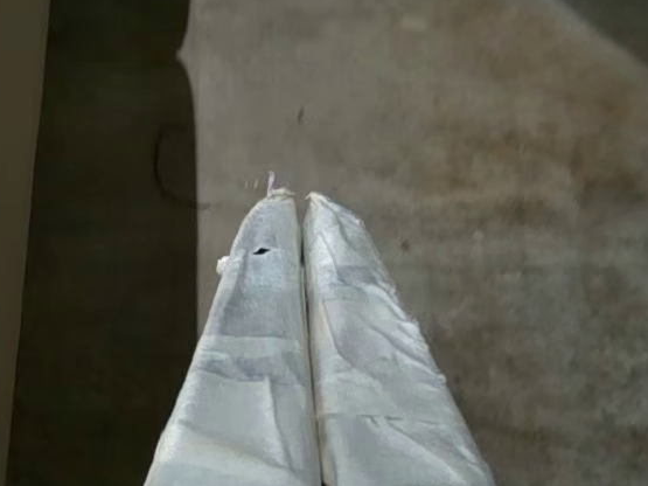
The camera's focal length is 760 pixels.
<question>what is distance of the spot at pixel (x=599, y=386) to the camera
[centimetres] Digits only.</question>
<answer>72.1</answer>
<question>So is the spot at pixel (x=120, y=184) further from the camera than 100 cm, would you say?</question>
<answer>No</answer>
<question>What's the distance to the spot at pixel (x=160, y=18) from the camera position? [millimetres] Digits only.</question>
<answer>777</answer>
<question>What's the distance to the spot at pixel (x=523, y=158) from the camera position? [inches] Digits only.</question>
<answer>31.1</answer>
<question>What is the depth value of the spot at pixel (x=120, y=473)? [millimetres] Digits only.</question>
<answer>619</answer>
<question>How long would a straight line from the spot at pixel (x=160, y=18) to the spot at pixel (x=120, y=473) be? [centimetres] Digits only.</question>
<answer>45.9</answer>
